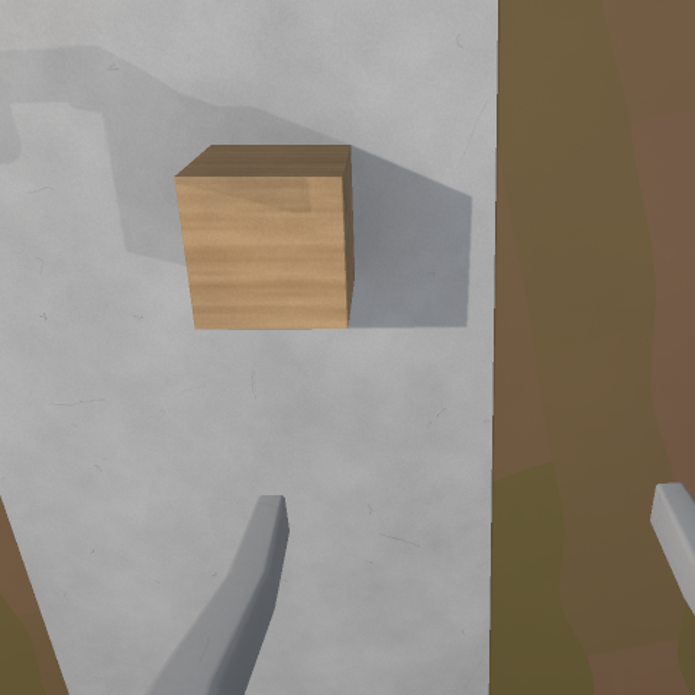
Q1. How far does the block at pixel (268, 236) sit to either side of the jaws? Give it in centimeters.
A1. left by 5.5 cm

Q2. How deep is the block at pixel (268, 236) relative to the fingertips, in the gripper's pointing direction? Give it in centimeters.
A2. ~11.5 cm

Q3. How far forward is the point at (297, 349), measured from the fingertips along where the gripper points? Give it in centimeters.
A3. ~16.3 cm

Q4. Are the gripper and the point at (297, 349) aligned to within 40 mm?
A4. no

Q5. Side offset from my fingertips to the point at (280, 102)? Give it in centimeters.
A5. left by 5.6 cm

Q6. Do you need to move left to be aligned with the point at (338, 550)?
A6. yes

